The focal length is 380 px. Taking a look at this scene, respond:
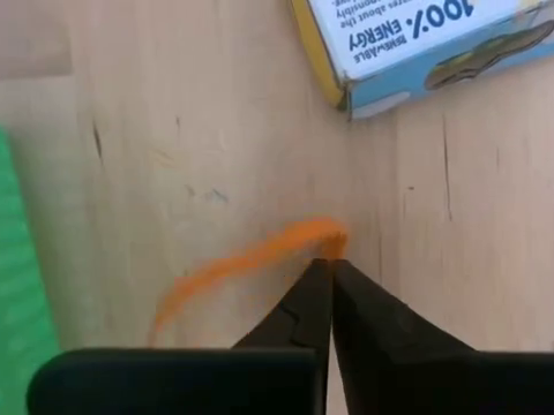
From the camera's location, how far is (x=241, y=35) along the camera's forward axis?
102 millimetres

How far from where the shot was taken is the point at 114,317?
0.366ft

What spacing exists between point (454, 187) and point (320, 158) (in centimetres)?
3.8

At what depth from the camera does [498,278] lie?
0.337ft

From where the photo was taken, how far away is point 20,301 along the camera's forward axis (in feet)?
0.325

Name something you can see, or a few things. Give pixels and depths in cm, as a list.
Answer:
- box (455, 42): 7.3 cm

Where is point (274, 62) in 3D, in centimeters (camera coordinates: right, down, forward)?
(-0.1, -3.9, 10.2)

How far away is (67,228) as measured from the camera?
4.33 inches

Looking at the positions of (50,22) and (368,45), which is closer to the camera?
(368,45)

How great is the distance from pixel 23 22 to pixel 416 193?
117 mm

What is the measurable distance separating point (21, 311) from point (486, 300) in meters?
0.125

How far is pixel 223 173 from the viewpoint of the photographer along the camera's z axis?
4.15 inches

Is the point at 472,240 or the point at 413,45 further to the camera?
the point at 472,240

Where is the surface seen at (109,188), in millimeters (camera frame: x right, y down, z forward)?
(-47, -5, 108)

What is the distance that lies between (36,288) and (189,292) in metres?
0.041

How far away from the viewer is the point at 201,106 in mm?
104

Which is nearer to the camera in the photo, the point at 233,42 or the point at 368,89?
the point at 368,89

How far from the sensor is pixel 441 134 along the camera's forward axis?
100mm
